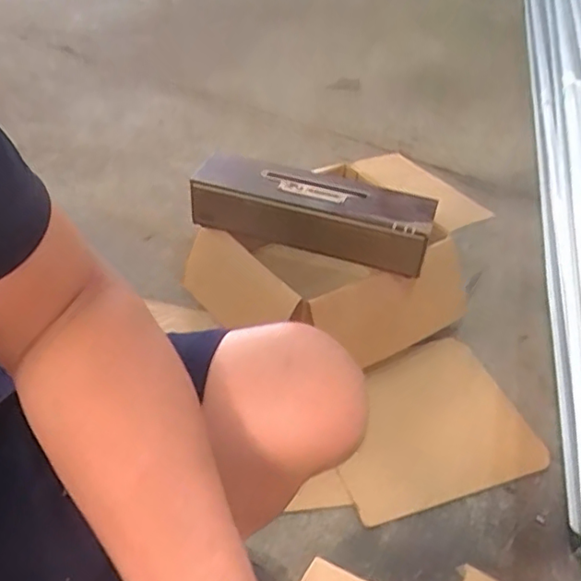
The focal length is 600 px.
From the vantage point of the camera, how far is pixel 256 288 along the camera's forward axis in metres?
0.967

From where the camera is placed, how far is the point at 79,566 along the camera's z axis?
0.384 meters

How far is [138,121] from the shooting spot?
1761 mm

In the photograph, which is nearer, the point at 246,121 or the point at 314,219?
the point at 314,219

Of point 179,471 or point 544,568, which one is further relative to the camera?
point 544,568

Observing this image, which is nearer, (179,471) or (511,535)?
(179,471)

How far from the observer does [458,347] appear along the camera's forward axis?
1005mm

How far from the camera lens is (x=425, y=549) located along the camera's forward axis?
0.736 m

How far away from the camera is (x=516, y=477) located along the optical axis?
2.691ft

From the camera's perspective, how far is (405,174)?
1.308 meters

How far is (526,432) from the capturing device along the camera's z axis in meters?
0.880

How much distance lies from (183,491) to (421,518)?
0.559 m

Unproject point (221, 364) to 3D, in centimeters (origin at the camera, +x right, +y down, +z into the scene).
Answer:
(-4.7, 5.1, 41.1)

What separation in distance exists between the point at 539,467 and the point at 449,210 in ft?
1.760

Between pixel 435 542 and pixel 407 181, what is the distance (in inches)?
31.23

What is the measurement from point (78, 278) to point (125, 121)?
153.6 cm

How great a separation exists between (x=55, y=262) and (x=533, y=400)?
79.3 centimetres

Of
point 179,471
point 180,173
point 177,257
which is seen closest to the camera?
point 179,471

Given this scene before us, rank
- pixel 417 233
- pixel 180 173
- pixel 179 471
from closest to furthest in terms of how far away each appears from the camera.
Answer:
pixel 179 471, pixel 417 233, pixel 180 173

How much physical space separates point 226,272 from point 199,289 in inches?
3.22

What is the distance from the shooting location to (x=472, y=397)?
3.032 ft

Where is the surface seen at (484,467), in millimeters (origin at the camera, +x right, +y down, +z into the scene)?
(267, 243, 820)

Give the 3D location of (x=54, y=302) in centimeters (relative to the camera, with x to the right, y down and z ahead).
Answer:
(-13.4, 0.7, 34.0)
